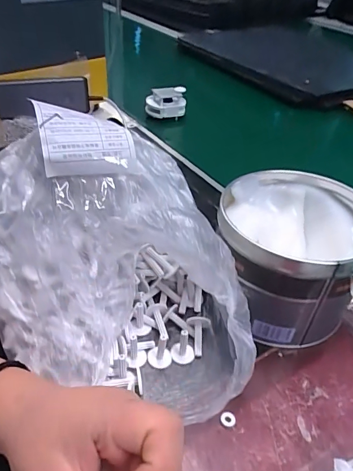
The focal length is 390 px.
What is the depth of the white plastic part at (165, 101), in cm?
68.9
